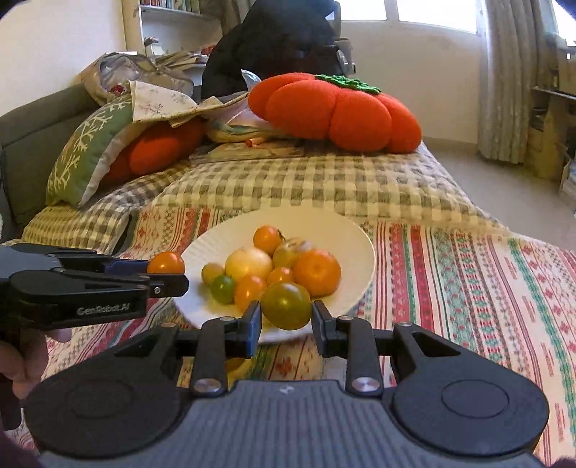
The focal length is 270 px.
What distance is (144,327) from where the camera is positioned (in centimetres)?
26.1

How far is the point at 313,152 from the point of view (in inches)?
19.24

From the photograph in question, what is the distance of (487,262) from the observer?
10.72 inches

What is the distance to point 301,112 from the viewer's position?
1.421 ft

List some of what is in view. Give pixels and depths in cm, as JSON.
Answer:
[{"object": "striped embroidered cloth", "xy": [467, 280], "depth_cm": 25.8}, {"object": "greenish tomato", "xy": [286, 305], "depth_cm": 13.4}]

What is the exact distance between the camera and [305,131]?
45.3 centimetres

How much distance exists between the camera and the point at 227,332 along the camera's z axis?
97 mm

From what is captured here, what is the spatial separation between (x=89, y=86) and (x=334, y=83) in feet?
2.91

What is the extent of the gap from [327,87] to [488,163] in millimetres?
2154

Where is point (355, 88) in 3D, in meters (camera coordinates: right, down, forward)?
(0.136, -0.308, 0.449)

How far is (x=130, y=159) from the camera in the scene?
0.52m

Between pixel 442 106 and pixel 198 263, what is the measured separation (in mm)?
2507

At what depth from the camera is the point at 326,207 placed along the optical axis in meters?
0.36

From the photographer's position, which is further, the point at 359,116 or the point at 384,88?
the point at 384,88

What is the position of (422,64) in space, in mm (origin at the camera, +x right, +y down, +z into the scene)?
(1198, -1575, 1723)

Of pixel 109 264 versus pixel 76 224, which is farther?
pixel 76 224

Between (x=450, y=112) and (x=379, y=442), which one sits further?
(x=450, y=112)

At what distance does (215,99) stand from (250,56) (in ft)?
1.93
